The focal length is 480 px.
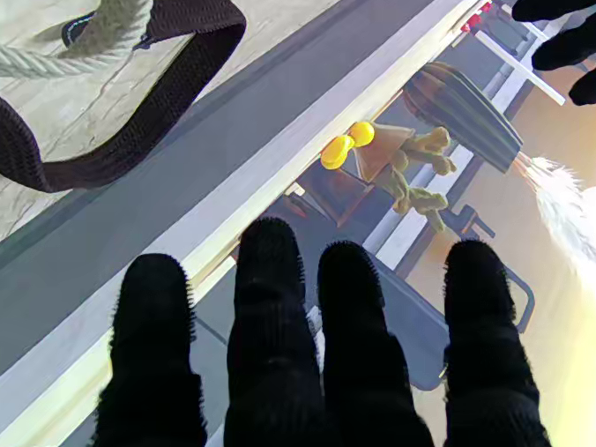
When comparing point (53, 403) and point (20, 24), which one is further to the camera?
point (53, 403)

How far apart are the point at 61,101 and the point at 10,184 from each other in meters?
0.085

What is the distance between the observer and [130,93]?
0.391 metres

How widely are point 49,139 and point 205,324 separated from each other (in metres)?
0.205

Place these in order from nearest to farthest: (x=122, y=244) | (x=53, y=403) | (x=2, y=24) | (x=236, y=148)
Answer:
(x=2, y=24)
(x=53, y=403)
(x=122, y=244)
(x=236, y=148)

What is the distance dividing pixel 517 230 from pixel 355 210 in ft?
0.787

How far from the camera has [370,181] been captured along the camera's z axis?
57.7 cm

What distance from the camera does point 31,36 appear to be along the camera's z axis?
0.241 m

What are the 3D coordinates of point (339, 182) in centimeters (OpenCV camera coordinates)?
(5.1, -4.9, 56.4)

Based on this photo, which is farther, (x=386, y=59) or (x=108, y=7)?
(x=386, y=59)

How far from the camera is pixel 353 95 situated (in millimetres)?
621

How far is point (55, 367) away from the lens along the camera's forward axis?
42.2 centimetres

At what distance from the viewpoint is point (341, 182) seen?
0.565 meters

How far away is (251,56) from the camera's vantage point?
551 millimetres

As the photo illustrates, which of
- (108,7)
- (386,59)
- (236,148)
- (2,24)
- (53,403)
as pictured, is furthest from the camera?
(386,59)

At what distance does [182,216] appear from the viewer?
49.6cm

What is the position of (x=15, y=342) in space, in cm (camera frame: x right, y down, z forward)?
(-22.3, 9.5, 42.2)

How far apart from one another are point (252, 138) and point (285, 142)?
0.037 m

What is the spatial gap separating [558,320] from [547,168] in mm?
240

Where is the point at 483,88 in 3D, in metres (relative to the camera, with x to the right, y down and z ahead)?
(0.291, -0.211, 0.715)

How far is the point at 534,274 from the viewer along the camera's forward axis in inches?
23.44

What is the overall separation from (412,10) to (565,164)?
0.340 metres
